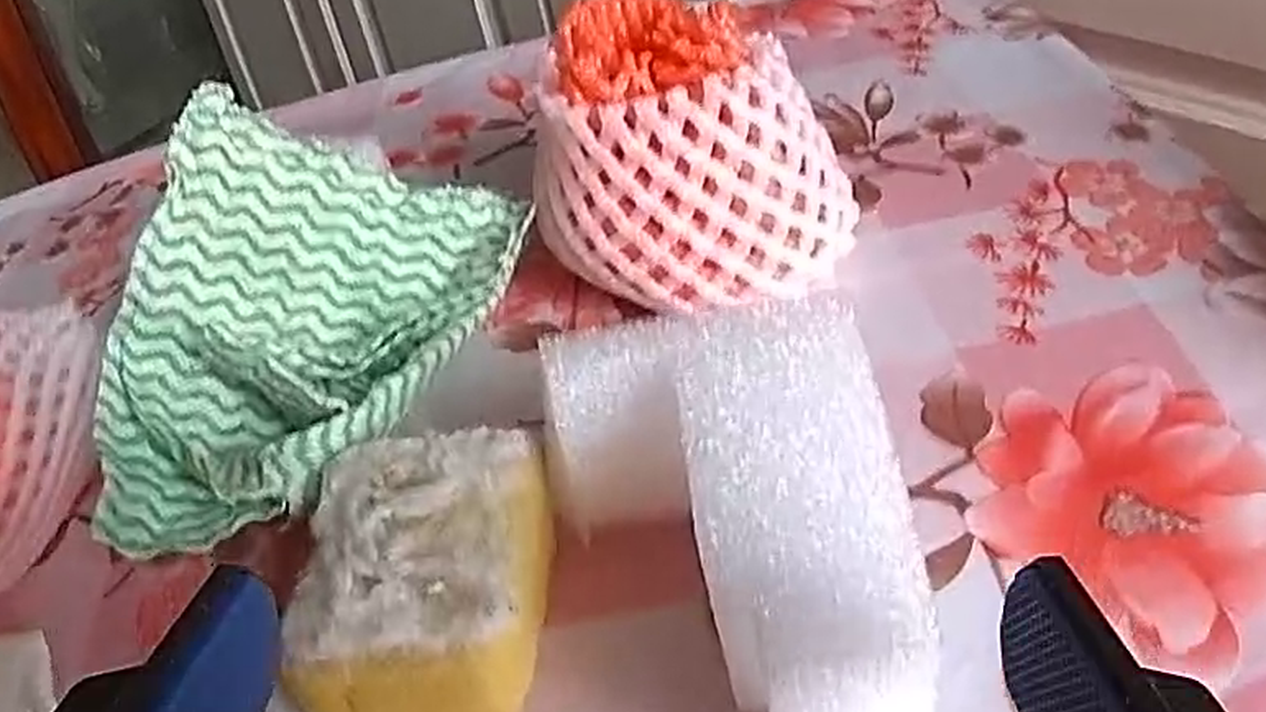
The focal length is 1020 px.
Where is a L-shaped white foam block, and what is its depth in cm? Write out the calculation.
Location: (811, 556)
Endpoints: (706, 581), (913, 531)
Apparent size = √((913 − 706)² + (581 − 531)²) = 213 px
Real size ≈ 3.4 cm
Distance = focal length × real size ÷ apparent size = 1020 × 3.4 ÷ 213 = 16.3 cm
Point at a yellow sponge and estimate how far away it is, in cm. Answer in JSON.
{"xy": [419, 601], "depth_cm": 18.3}
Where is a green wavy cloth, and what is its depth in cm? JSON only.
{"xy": [301, 289], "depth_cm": 25.1}
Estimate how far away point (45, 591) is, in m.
0.239
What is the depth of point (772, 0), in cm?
44.8
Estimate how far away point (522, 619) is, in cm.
18.5
